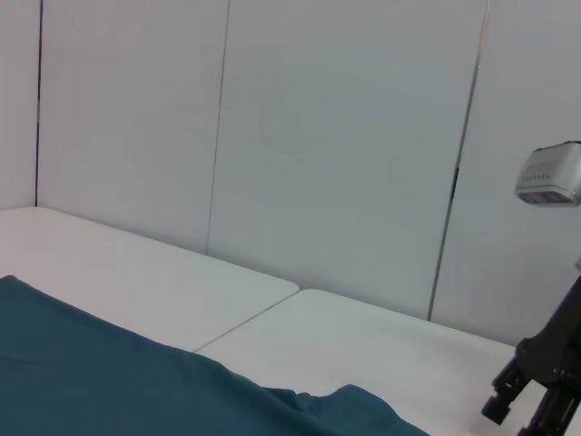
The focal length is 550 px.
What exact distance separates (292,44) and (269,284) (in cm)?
37.0

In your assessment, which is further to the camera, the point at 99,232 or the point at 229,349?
the point at 99,232

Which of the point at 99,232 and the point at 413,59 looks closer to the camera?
the point at 413,59

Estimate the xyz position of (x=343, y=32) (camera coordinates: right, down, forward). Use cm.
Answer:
(8.6, -27.5, 80.7)

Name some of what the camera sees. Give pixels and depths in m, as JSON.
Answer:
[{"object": "pale panelled wall", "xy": [346, 136], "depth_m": 0.827}]

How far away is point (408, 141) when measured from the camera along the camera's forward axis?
0.79 meters

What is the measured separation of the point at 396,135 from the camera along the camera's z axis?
794mm

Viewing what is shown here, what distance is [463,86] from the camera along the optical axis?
74.5 cm

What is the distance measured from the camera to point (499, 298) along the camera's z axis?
2.502 ft

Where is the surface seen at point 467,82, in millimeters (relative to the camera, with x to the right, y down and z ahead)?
(244, -186, 742)

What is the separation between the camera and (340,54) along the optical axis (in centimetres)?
81.4

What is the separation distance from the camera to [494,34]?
0.72 meters

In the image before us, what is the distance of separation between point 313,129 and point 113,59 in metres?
0.41

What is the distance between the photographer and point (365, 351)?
2.183 ft

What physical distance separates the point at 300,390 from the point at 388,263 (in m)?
0.32

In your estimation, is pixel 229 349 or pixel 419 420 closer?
pixel 419 420

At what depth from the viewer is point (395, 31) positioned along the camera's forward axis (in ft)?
2.54

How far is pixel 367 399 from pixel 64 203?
78.3 centimetres
